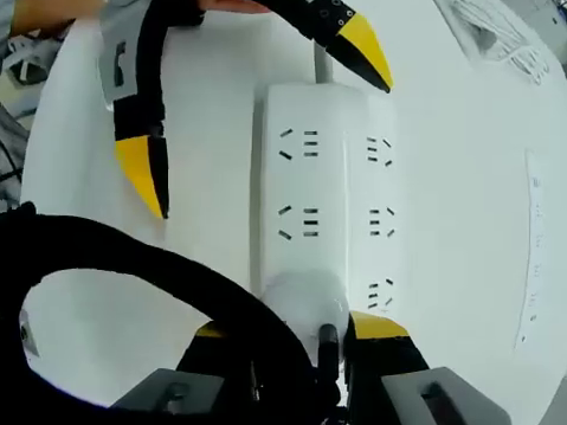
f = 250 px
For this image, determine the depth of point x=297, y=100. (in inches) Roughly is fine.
~6 in

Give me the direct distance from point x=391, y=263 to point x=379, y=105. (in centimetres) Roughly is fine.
~11 cm

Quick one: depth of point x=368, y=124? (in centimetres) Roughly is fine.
~15 cm

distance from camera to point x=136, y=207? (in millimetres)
~155 mm

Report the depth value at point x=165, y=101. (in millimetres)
~160 mm

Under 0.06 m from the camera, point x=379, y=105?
No

